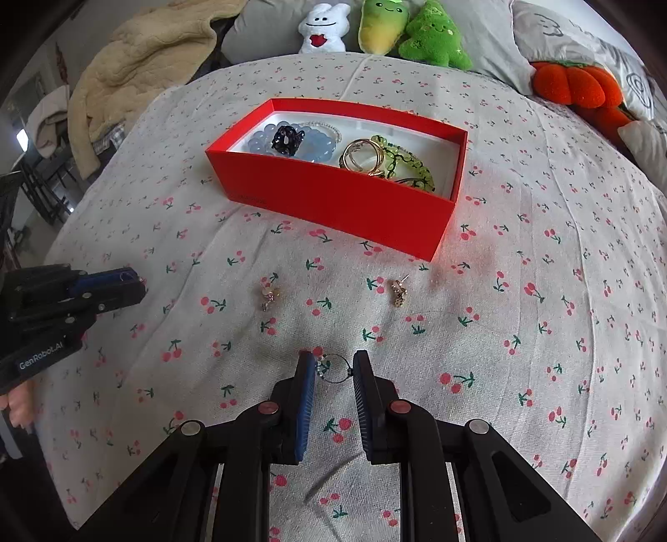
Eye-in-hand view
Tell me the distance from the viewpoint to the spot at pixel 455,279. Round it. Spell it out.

fifteen centimetres

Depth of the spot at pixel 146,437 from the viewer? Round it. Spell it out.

ten centimetres

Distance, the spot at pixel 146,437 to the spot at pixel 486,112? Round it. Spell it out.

forty-eight centimetres

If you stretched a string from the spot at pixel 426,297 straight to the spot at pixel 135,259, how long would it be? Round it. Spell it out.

twenty-three centimetres

